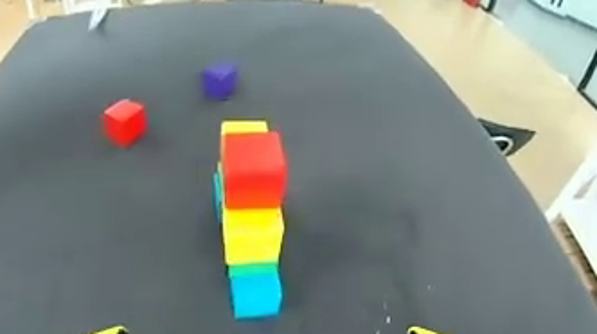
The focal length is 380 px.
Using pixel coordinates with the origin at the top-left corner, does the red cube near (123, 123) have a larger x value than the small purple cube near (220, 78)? no
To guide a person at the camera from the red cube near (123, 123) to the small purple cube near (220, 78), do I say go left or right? right
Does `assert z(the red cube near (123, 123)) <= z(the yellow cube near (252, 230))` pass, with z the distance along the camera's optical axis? no
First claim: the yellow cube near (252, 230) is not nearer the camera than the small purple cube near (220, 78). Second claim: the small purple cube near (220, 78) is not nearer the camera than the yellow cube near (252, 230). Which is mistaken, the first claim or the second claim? the first claim
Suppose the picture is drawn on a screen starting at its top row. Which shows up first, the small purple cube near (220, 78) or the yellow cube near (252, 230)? the small purple cube
